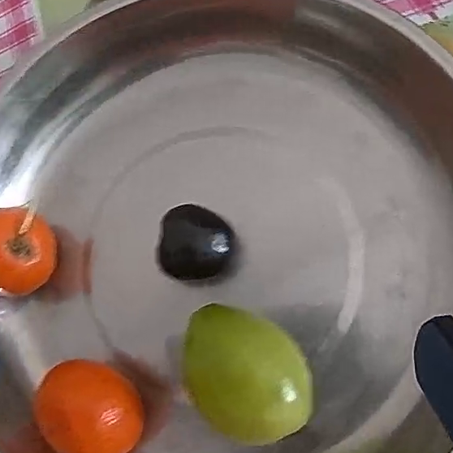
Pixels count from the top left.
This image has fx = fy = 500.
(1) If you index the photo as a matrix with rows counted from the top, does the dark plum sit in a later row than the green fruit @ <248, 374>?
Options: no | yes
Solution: no
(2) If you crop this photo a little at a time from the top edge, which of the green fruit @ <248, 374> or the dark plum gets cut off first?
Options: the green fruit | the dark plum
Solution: the dark plum
